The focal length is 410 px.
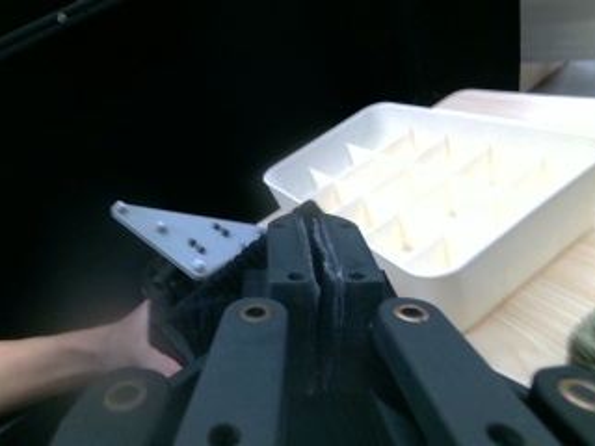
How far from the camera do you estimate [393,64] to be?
1520mm

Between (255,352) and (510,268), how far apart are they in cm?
30.1

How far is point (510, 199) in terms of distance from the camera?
0.374m

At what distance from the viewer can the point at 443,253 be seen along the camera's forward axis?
35.1 cm

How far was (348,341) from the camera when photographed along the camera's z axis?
0.268ft

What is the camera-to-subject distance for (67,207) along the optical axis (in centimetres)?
111.5

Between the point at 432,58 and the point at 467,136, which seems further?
the point at 432,58

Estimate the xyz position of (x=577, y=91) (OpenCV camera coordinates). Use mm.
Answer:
(1154, -543, 1732)

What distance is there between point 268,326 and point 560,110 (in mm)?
578

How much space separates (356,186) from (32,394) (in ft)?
1.295

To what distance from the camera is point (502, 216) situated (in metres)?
0.376

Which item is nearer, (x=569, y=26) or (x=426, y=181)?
(x=426, y=181)

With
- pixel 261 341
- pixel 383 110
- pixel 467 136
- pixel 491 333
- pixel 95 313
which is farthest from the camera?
pixel 95 313

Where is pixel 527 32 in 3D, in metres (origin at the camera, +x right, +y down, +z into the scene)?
(0.831, -0.693, 1.509)

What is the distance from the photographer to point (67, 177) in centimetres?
109.0

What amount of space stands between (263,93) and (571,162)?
1.077m

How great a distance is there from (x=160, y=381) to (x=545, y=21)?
1.789 metres

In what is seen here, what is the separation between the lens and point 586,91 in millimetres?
1705

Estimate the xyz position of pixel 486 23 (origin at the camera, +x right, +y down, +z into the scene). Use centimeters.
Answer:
(56.5, -60.2, 124.1)

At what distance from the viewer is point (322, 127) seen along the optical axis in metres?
1.464

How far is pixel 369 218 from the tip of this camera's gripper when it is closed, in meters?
0.341

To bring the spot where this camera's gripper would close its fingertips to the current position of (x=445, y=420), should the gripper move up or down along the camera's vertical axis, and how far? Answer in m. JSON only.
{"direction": "down", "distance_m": 0.018}

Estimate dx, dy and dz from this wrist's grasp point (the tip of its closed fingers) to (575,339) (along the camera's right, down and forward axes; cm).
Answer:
(11.0, 4.1, 5.6)

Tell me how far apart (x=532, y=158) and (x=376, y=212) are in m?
0.154

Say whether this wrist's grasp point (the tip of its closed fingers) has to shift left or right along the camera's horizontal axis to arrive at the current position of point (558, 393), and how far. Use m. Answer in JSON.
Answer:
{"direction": "right", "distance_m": 0.033}

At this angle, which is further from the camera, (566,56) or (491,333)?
(566,56)

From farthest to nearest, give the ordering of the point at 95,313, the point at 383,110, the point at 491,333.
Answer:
1. the point at 95,313
2. the point at 383,110
3. the point at 491,333
